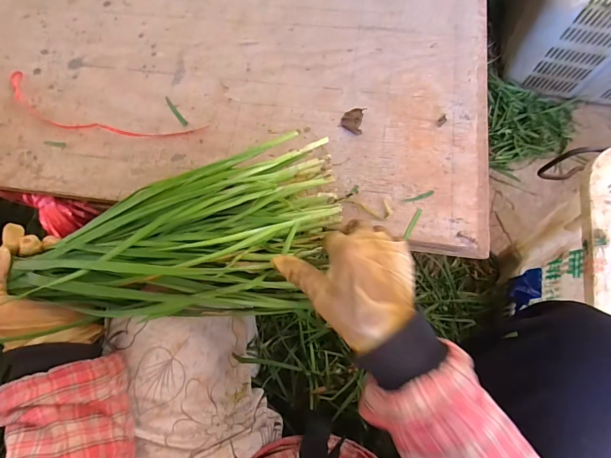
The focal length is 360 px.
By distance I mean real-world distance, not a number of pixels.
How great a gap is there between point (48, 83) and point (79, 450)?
0.484 meters

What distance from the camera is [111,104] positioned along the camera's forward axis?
496 millimetres

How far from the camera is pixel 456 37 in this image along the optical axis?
0.509m

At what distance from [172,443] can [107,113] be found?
414mm

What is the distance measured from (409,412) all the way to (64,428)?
0.268m

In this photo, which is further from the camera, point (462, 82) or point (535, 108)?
point (535, 108)

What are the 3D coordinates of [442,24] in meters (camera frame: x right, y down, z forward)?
(0.196, -0.295, 0.520)

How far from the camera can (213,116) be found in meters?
0.484

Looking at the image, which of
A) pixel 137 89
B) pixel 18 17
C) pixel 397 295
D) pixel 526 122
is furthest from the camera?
pixel 526 122

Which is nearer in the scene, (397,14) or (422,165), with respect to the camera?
(422,165)

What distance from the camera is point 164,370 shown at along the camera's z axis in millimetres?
358

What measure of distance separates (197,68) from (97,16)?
197mm

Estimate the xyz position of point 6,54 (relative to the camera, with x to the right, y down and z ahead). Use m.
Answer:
(-0.446, -0.261, 0.540)

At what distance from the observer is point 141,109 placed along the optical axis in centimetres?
49.1

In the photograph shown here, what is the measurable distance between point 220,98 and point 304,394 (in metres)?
0.476

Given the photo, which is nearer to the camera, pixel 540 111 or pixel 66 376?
pixel 66 376

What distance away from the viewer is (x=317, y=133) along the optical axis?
467mm

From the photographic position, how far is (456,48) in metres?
0.503

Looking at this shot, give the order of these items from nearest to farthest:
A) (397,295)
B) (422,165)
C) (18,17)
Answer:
(397,295) < (422,165) < (18,17)

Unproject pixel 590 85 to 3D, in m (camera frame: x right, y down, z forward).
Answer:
(0.675, -0.339, 0.855)

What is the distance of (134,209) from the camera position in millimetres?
325

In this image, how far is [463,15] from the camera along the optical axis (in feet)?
1.716

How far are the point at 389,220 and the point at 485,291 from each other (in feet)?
1.493
